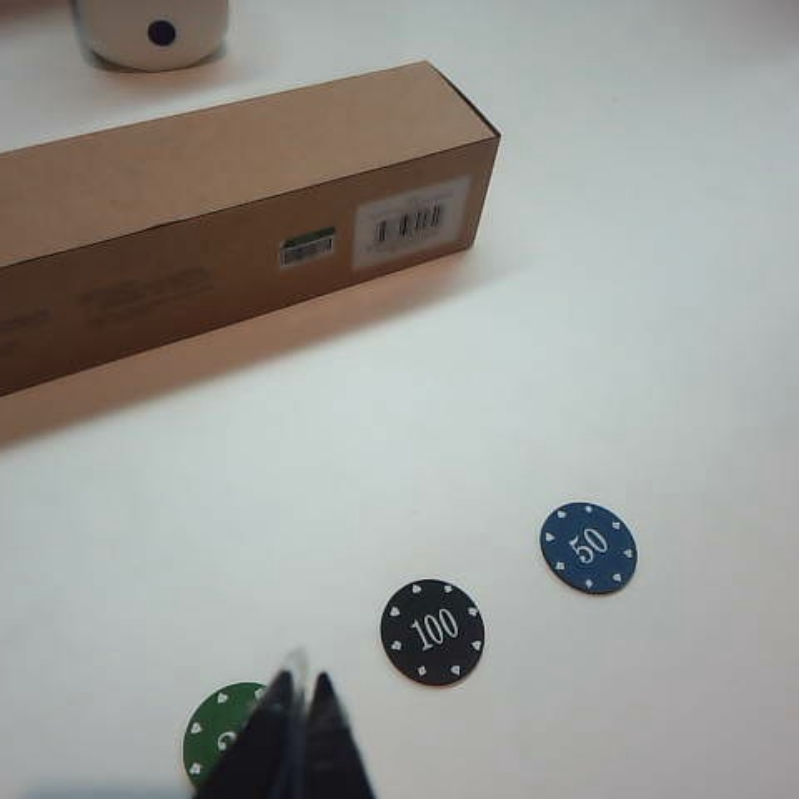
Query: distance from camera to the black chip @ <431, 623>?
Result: roughly 280 millimetres
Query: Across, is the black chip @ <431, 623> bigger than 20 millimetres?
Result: yes
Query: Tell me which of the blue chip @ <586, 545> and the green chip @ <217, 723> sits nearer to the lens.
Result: the green chip
